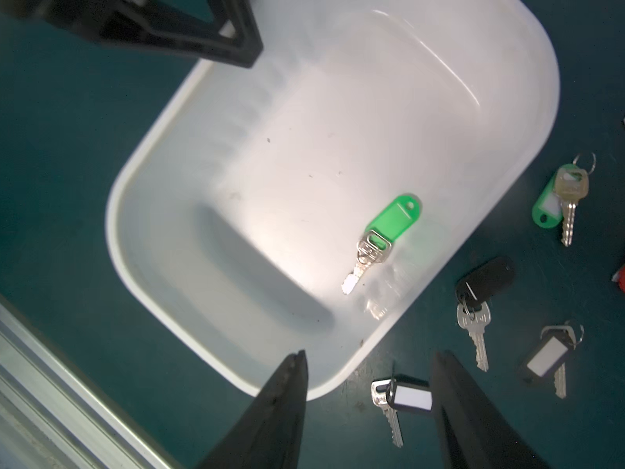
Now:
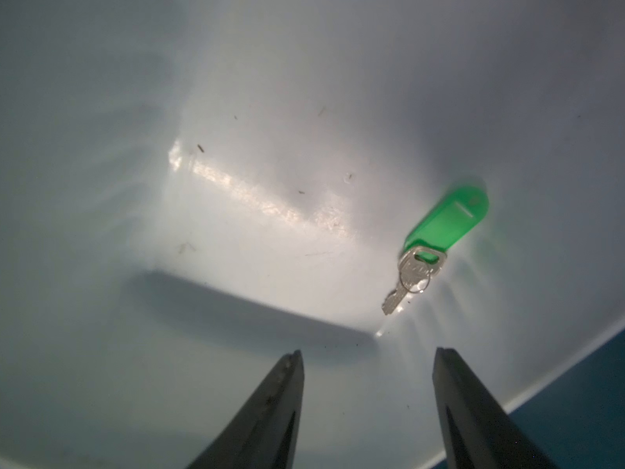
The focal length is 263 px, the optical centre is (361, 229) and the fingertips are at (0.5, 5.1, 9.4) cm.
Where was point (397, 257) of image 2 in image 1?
[359, 239]
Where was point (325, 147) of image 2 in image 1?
[328, 155]
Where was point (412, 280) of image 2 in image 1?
[367, 259]
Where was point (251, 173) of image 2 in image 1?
[285, 160]
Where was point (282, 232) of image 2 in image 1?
[293, 201]
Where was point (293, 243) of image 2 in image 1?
[297, 210]
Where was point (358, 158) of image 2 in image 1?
[343, 164]
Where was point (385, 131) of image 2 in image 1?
[361, 153]
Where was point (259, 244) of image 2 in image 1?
[278, 204]
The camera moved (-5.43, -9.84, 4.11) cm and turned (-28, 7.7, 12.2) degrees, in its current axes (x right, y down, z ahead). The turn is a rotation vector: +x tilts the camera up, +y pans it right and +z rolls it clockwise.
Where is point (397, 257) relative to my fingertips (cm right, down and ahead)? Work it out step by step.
In image 1: (359, 239)
Lens distortion: small
With the camera's turn undone = (359, 239) rotated by (28, -7.7, -12.2) degrees = (308, 106)
Parallax in y = 106 - 257 = -151 px
Pixels from centre = 106 - 229 = -123 px
Depth = (focal length × move down - pixels from centre × move ahead) / parallax = (263 × (-9.84) - (-123) × 4.11) / (-151) = (-2587.92 - (-505.53)) / (-151) = -2082.39 / (-151) = 13.8 cm
Right of the camera = (x - centre x) × depth / focal length = (397 - 361) × 13.8 / 263 = 1.9 cm
Down from the camera = (y - centre y) × depth / focal length = (257 - 229) × 13.8 / 263 = 1.5 cm
From the fingertips = (right, down, depth) - fingertips = (1.9, 1.5, 13.8) - (0.5, 5.1, 9.4) = (1.4, -3.6, 4.4) cm
Between the fingers? no
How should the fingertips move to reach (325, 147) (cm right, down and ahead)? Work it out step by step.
In image 1: (328, 155)
Lens distortion: small
With the camera's turn undone = (328, 155) rotated by (28, -7.7, -12.2) degrees = (236, -10)
Parallax in y = -10 - 147 = -157 px
Pixels from centre = -10 - 229 = -239 px
Depth = (focal length × move down - pixels from centre × move ahead) / parallax = (263 × (-9.84) - (-239) × 4.11) / (-157) = (-2587.92 - (-982.29)) / (-157) = -1605.63 / (-157) = 10.2 cm
Right of the camera ≈ -1.4 cm
Down from the camera ≈ -3.0 cm
From the fingertips = (right, down, depth) - fingertips = (-1.4, -3.0, 10.2) - (0.5, 5.1, 9.4) = (-1.9, -8.1, 0.8) cm
Between the fingers? no
